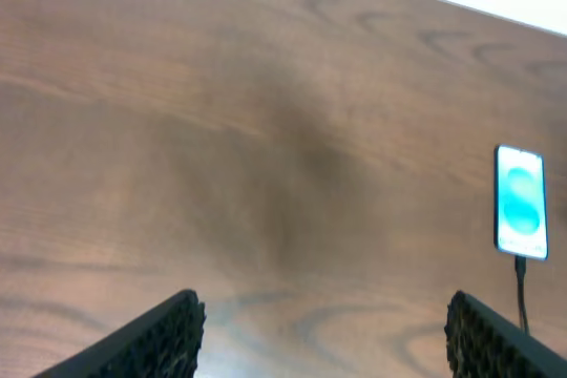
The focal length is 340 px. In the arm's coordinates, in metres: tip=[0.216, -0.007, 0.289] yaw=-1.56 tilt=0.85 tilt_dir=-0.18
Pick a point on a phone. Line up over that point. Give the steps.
Phone: at (522, 237)
Going straight down, the gripper lands at: (269, 317)
Offset right in the image ≈ 0.328 m
Offset up in the image ≈ 0.103 m
Image right, in the arm's axes = (cos(yaw), sin(yaw)) = (cos(-1.56), sin(-1.56)) = (0.011, -1.000)
Image up, in the arm's axes = (-sin(yaw), cos(yaw)) = (1.000, 0.011)
Move = offset right * image right + offset up * image up = 0.328 * (0.011, -1.000) + 0.103 * (1.000, 0.011) = (0.107, -0.327) m
New position = tip + move = (0.216, -0.007) + (0.107, -0.327) = (0.323, -0.334) m
Length of the move = sqrt(0.107^2 + (-0.327)^2) = 0.344 m
Lined up to begin with (within 0.02 m)? 0.344 >= 0.02, so no
